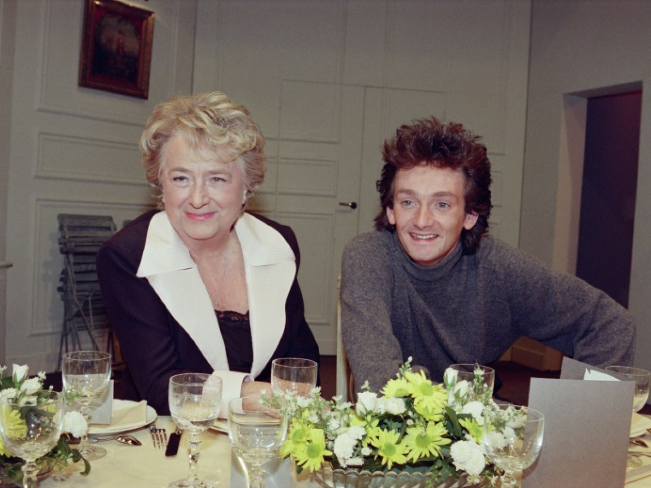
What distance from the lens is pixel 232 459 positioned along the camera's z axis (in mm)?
1101

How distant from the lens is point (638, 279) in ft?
15.7

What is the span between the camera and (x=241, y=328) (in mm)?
2085

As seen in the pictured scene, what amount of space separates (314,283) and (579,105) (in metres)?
2.50

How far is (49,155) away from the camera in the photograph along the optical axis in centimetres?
481

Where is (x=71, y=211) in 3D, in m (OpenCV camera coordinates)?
(-1.77, -0.22, 4.96)

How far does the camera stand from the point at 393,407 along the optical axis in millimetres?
1042

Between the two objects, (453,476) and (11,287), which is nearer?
(453,476)

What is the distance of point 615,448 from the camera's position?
1131mm

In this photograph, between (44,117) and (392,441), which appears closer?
(392,441)

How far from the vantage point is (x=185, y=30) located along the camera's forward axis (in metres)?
5.38

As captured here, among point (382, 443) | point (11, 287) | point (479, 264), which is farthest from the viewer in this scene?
point (11, 287)

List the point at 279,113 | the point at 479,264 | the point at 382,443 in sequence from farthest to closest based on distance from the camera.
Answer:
1. the point at 279,113
2. the point at 479,264
3. the point at 382,443

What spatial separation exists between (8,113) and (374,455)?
4.24 m

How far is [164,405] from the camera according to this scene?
5.51 feet

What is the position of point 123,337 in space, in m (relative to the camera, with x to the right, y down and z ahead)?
(-0.53, 0.24, 1.85)

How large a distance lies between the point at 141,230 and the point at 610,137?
5557 millimetres

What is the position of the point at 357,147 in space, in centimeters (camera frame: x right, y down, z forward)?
(25, -77, 572)

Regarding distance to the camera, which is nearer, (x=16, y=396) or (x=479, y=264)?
(x=16, y=396)

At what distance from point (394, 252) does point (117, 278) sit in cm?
76

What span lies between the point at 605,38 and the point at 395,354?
431 centimetres

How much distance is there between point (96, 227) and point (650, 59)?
12.9 ft

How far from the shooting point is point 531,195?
229 inches
